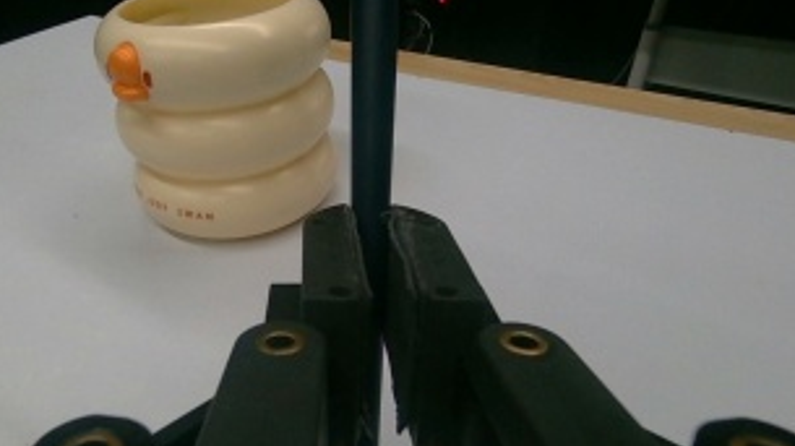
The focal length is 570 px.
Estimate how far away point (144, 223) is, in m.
0.286
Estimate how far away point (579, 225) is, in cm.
26.3
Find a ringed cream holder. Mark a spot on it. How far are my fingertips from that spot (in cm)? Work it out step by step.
Where the fingertips would meet: pixel (369, 275), depth: about 11.2 cm
Ringed cream holder: pixel (212, 45), depth: about 20.8 cm
Forward = object depth - fingertip depth = 20.8 - 11.2 = 9.6 cm
Right of the fingertips: about -5.0 cm
Down from the fingertips: about -7.9 cm
Distance = sqrt(forward^2 + right^2 + down^2) = sqrt(9.6^2 + (-5.0)^2 + (-7.9)^2) = 13.4 cm
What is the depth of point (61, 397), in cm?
20.0
